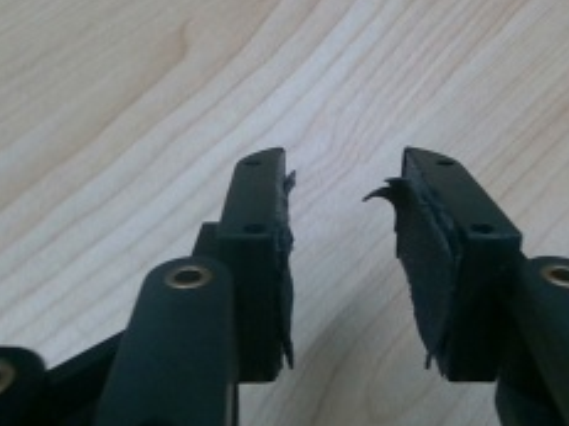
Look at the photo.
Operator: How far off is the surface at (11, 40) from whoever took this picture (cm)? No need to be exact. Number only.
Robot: 19
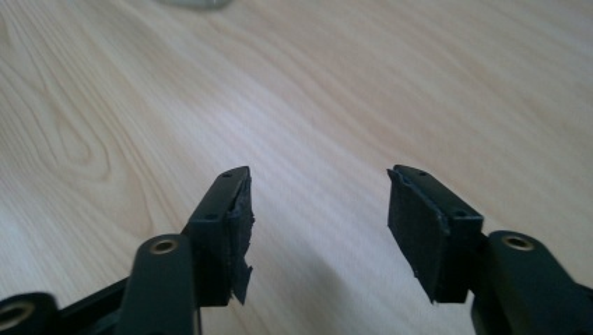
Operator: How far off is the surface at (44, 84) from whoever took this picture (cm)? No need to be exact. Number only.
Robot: 16
